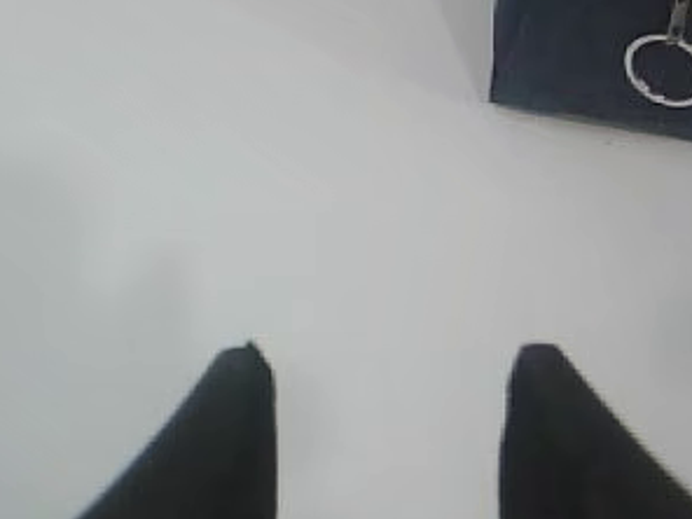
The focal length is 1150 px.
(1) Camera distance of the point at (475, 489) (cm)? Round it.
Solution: Roughly 27 centimetres from the viewpoint.
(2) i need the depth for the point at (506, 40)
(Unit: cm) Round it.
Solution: Depth: 30 centimetres.
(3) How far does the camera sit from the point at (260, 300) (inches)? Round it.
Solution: 12 inches, roughly.
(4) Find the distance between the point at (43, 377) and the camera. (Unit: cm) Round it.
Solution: Close to 28 centimetres.
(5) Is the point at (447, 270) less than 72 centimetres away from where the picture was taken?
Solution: yep
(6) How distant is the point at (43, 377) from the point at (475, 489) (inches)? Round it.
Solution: Approximately 4 inches.
